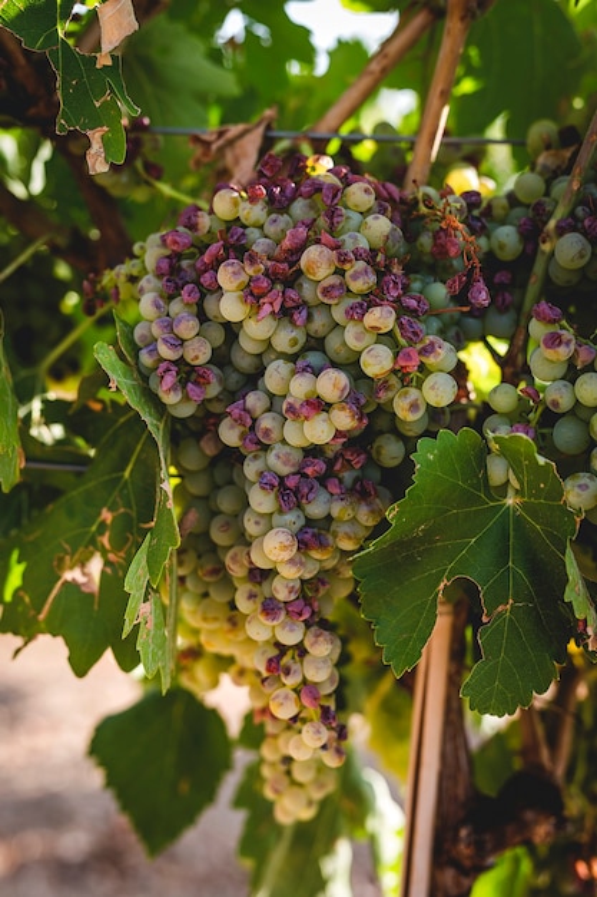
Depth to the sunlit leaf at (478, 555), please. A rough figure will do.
Approximately 61 cm.
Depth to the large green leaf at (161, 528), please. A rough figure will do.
Approximately 62 cm.
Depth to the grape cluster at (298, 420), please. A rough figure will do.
Approximately 61 cm.
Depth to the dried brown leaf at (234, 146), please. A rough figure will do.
Approximately 77 cm.
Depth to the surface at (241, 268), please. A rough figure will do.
Approximately 62 cm.
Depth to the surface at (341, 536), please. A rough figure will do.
Approximately 62 cm.
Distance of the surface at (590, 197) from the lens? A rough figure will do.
Roughly 64 cm.
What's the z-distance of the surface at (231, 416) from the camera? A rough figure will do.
Depth: 63 cm.
